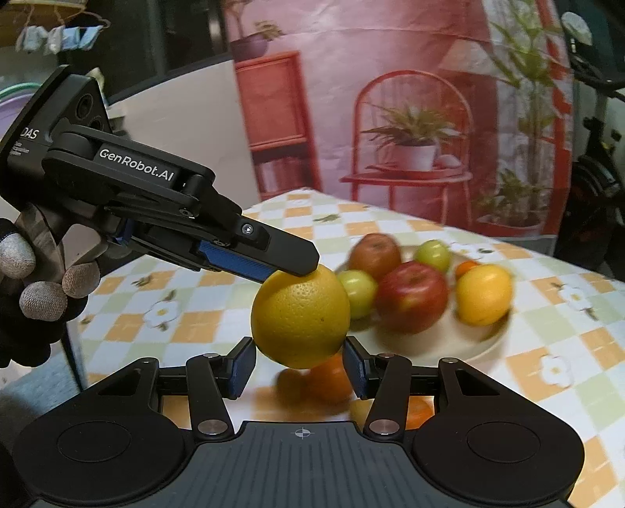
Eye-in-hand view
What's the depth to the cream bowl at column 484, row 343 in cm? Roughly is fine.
21 centimetres
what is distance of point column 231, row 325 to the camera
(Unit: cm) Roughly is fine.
31 centimetres
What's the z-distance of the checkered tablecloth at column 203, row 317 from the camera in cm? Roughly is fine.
33 centimetres
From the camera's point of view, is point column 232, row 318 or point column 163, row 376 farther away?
point column 232, row 318
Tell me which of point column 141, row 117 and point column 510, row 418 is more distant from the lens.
point column 141, row 117
